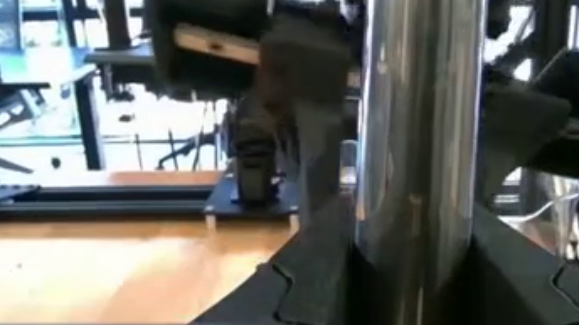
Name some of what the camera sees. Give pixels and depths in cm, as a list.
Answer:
- round shiny handle (416, 155): 7.9 cm

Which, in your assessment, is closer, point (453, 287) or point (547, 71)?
point (453, 287)

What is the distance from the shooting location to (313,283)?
0.229ft

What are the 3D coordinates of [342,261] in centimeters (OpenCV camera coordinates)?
(0.8, 1.4, 7.8)

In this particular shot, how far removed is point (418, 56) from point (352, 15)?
0.114 meters

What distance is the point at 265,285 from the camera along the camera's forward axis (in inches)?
2.74

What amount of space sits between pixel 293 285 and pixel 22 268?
2.168 ft

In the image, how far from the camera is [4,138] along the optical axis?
3607mm

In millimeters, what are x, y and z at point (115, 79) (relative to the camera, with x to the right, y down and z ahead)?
(-353, -171, 1147)

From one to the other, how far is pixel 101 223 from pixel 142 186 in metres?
0.086

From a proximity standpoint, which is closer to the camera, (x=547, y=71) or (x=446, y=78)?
(x=446, y=78)

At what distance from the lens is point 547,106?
0.188 metres

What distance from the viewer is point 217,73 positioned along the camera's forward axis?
215 mm

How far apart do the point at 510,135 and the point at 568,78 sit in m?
0.031

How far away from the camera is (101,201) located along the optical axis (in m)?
0.774

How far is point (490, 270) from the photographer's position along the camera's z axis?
7.6cm

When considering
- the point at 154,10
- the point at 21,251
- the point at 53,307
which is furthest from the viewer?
the point at 21,251

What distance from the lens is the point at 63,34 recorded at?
3.474 m
